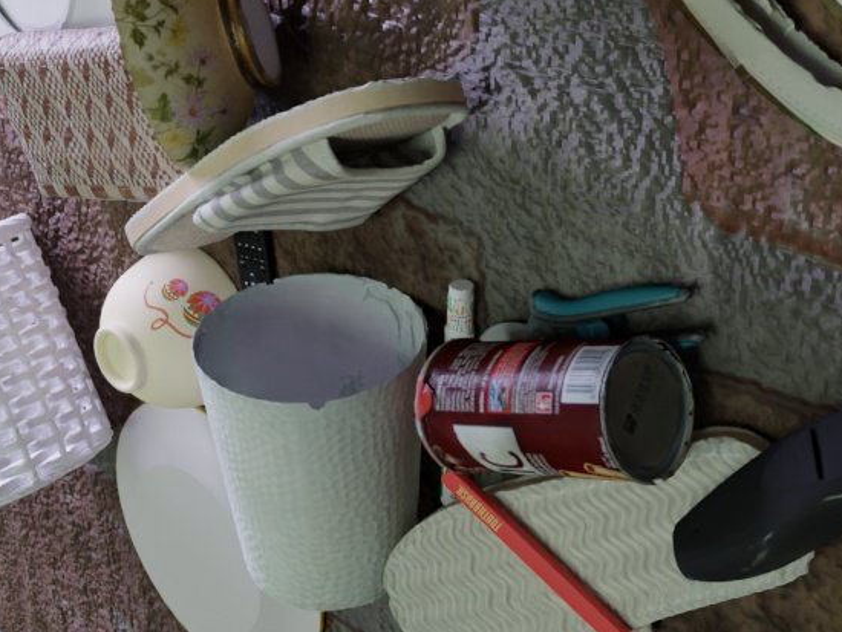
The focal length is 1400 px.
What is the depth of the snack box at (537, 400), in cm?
69.3
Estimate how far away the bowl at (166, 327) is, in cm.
96.0
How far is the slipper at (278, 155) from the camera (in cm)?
79.1
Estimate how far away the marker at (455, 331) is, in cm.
80.3
